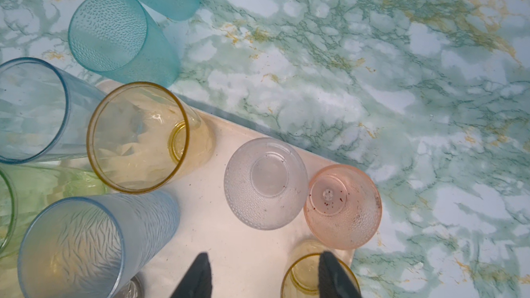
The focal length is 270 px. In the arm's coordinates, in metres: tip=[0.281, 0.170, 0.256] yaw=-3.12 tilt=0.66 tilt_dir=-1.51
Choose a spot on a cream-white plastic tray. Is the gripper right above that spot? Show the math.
Cream-white plastic tray: pixel (248, 254)
Going straight down, the gripper lands at: (265, 208)
Error right in the picture ~ -0.022 m
Error up in the picture ~ -0.064 m
Picture right, in the arm's axes = (cos(yaw), sin(yaw)) = (cos(-3.12), sin(-3.12)) = (-1.000, -0.022)
Picture up, in the arm's axes = (-sin(yaw), cos(yaw)) = (0.022, -1.000)
Move = error right * picture right + error up * picture up = -0.022 * (-1.000, -0.022) + (-0.064) * (0.022, -1.000) = (0.021, 0.064) m
New position = tip + move = (0.281, 0.170) + (0.021, 0.064) = (0.302, 0.234) m
Distance to move = sqrt(0.021**2 + 0.064**2) = 0.067 m
Lined up (within 0.02 m)? 0.067 >= 0.02, so no
